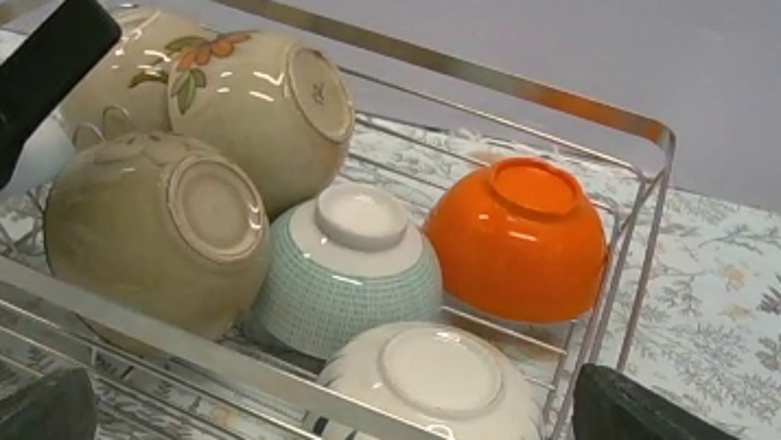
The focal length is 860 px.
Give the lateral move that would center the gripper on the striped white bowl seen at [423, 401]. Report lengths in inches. right 1.4 inches
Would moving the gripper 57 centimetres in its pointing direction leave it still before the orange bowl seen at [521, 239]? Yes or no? no
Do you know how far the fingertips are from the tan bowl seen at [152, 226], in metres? 0.238 metres
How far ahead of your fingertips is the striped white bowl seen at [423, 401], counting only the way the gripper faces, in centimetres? 10.8 centimetres
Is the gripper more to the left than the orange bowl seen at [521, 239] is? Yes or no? yes
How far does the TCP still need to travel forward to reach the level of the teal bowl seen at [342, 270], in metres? 0.199 metres
